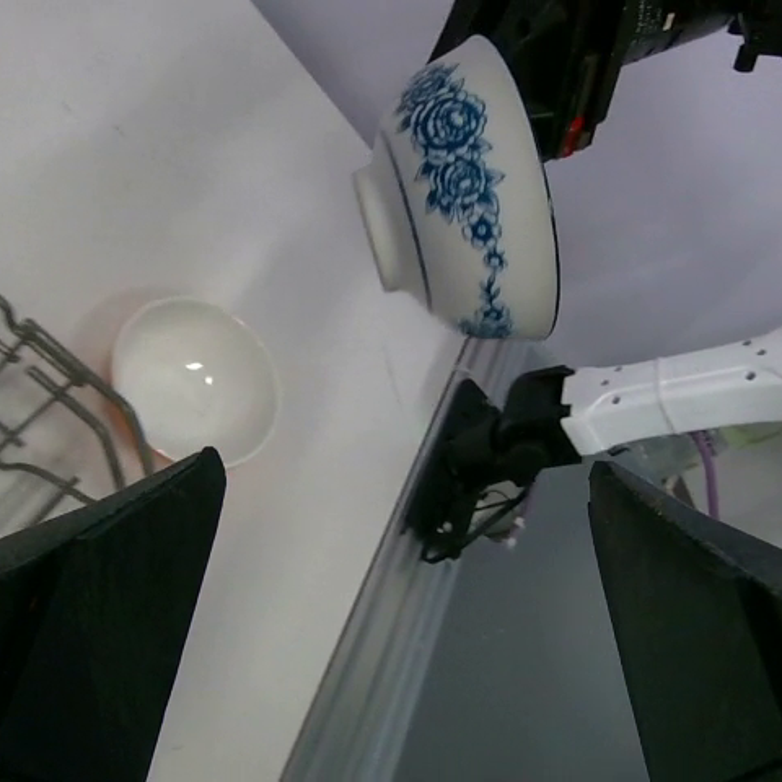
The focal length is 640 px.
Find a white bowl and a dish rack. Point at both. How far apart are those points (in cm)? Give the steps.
White bowl: pixel (194, 373), depth: about 46.5 cm
Dish rack: pixel (17, 447), depth: about 36.7 cm
Difference in the image plane: about 8.2 cm
Depth difference = 46.5 - 36.7 = 9.8 cm
Total distance = sqrt(difference in the image plane^2 + depth difference^2) = sqrt(8.2^2 + 9.8^2) = 12.8 cm
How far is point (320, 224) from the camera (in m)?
0.626
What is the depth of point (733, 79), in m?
0.608
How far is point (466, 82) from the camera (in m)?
0.211
